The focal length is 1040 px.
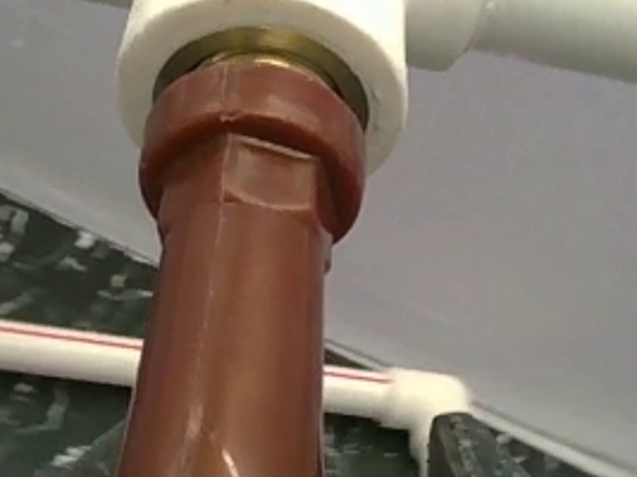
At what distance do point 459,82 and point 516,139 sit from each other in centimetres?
4.0

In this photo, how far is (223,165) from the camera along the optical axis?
0.118 m

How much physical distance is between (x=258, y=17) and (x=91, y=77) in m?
0.478

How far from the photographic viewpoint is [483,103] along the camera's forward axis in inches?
19.94

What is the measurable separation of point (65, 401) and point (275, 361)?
1.497ft

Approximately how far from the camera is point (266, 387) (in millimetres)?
102

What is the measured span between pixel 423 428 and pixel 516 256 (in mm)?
104

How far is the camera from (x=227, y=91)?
121 mm

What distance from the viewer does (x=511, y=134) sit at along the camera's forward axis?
510mm

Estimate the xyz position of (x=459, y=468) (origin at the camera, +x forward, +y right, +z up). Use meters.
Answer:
(0.118, 0.016, -0.027)

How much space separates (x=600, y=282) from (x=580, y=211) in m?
0.045

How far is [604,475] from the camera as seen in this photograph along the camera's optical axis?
0.580 m

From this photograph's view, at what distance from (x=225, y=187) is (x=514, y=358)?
491mm

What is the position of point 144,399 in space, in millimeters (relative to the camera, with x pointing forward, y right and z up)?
(104, -17, -16)

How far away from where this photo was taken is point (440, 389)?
22.05 inches

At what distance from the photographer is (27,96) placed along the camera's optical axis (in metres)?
0.610

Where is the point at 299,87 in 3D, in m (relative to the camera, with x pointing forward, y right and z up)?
(0.121, -0.002, 0.017)

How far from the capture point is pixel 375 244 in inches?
22.66
